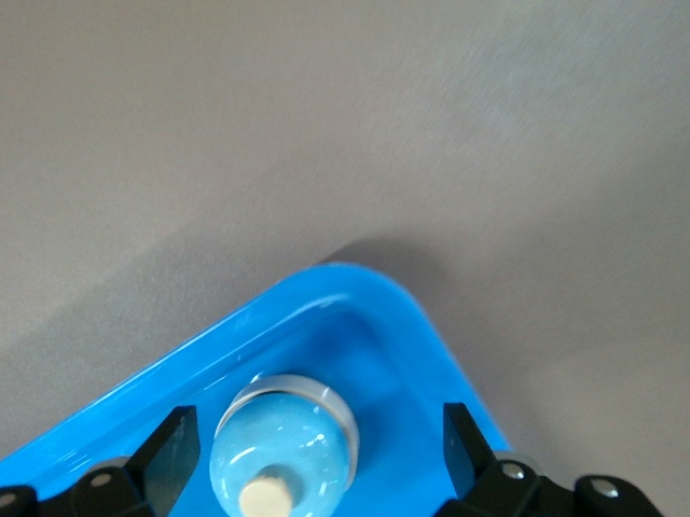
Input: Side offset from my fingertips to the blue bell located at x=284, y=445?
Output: 14 millimetres left, roughly.
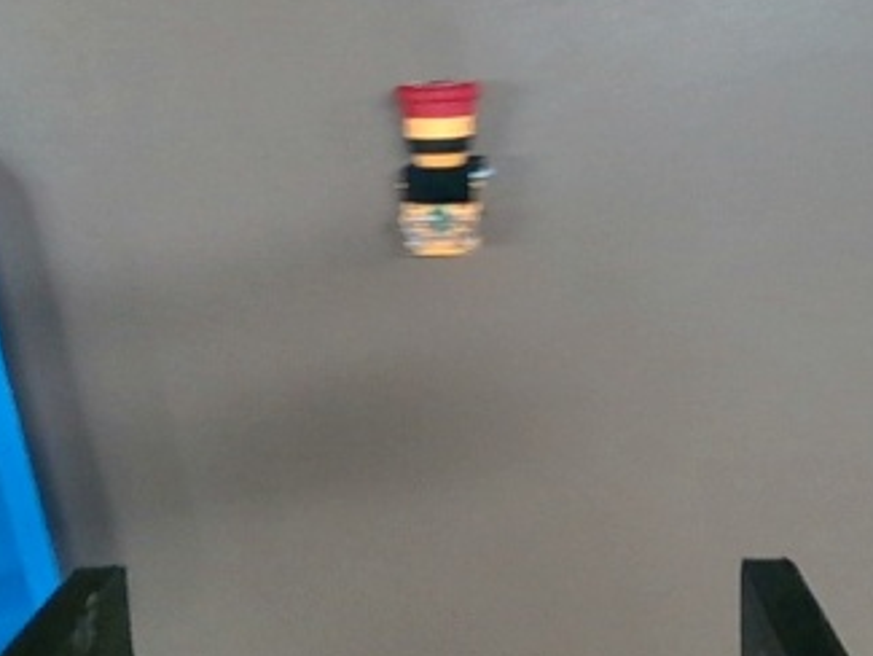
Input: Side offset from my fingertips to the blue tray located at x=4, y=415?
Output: 217 millimetres left, roughly.
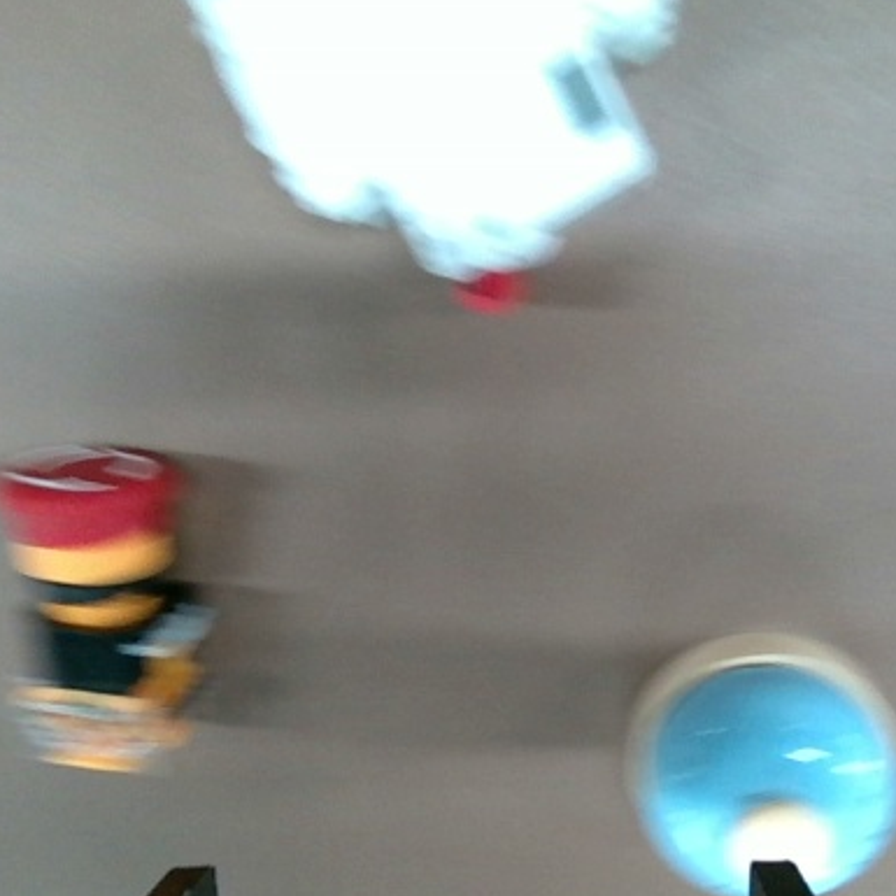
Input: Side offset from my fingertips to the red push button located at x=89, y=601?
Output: 96 millimetres left, roughly.
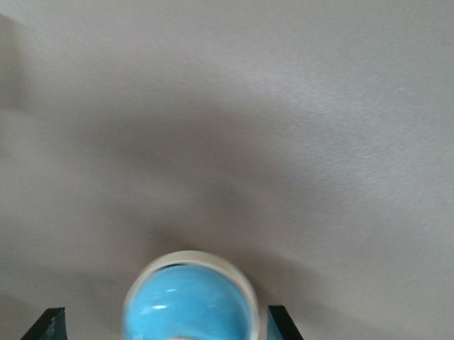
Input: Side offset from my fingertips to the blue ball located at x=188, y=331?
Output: 11 millimetres right, roughly.
